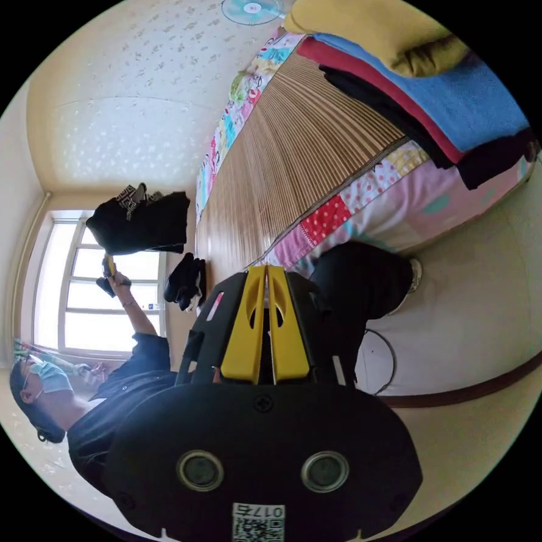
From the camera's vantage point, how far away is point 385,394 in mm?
676

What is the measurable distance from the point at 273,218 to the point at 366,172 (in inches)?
10.75

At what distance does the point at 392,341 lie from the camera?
0.714 m

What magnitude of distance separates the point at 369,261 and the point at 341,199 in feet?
0.490

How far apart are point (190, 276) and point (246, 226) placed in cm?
67.5

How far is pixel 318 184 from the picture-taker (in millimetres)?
328

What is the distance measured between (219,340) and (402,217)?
356mm

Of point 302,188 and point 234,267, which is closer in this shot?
point 302,188

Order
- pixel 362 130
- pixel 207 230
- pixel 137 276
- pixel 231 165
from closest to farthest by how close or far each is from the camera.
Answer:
pixel 362 130, pixel 231 165, pixel 207 230, pixel 137 276

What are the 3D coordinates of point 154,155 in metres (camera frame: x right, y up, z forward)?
(-1.259, 1.275, 1.346)

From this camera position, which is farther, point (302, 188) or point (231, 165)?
point (231, 165)

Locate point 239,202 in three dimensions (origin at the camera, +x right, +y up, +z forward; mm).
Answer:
(-134, 296, 695)

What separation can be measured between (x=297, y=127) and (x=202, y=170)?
1627 millimetres

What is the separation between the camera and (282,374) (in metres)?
0.059

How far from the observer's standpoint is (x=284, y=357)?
64 millimetres

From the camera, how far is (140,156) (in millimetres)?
1279

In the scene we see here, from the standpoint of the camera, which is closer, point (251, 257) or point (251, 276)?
point (251, 276)

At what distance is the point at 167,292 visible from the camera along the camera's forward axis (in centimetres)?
98.6

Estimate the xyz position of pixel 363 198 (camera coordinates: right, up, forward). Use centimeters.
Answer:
(16.4, 12.7, 26.0)

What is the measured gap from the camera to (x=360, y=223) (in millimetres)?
286

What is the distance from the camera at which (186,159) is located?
1.540 metres

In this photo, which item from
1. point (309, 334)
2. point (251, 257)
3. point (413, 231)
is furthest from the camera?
point (251, 257)

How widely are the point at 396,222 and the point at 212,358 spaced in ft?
1.204
